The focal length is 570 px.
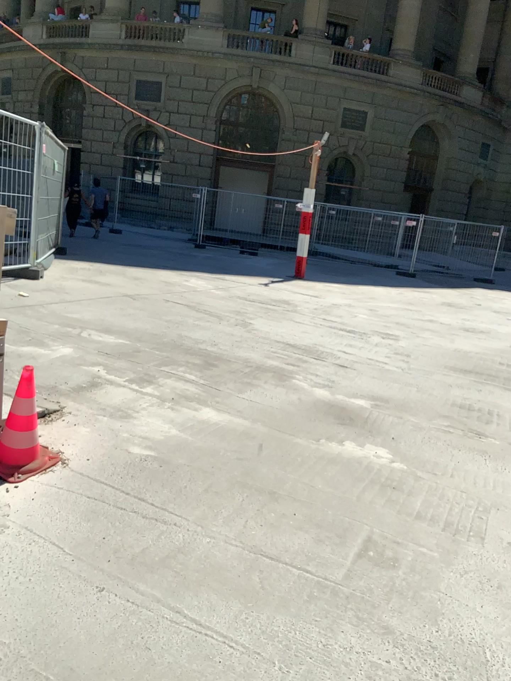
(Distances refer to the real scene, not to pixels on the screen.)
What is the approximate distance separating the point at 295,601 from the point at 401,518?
80 centimetres

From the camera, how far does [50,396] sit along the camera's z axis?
3.45 m

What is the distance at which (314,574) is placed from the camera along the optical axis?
6.90ft

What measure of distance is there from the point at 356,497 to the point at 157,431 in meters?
1.16

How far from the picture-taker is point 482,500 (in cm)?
284

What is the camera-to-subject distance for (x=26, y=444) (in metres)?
2.59

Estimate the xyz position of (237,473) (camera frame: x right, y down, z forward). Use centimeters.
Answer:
(-10, 66, 280)

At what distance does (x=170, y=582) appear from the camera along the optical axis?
1.98 m

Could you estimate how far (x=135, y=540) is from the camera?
2.19 m

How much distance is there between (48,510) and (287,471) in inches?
45.6

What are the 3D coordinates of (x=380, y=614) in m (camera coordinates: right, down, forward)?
(0.42, 0.94, 1.94)

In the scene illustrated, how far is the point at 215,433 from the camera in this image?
325 centimetres

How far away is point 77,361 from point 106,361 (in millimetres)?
220

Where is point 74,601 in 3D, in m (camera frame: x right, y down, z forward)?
(-0.59, 0.85, 1.85)

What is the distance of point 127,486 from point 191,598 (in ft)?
2.52

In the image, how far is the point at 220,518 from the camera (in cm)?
239

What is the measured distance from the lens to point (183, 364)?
14.8 feet

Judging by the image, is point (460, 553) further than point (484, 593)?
Yes

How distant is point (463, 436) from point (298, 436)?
1197mm
